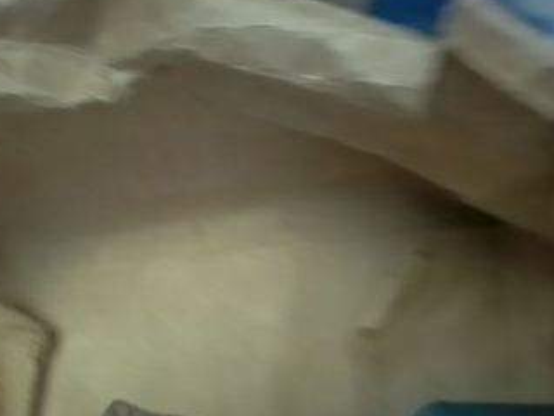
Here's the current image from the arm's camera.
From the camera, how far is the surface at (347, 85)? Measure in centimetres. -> Roughly 9.2 centimetres.
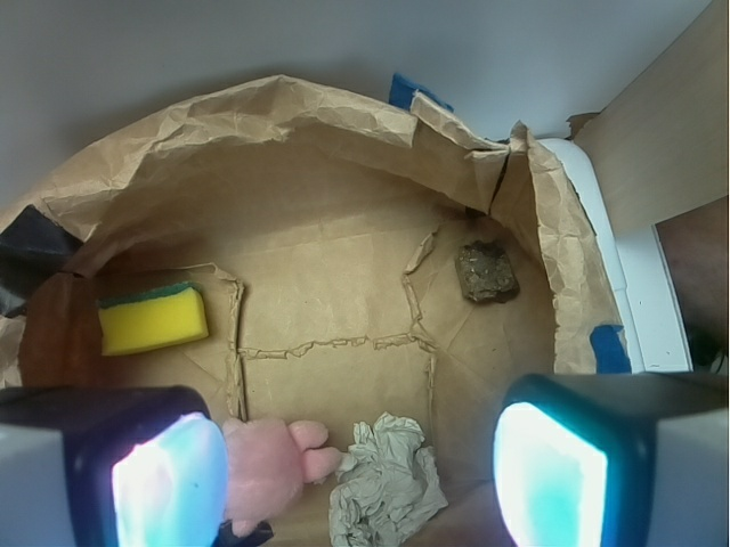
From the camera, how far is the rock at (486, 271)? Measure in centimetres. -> Roughly 20.0 centimetres.
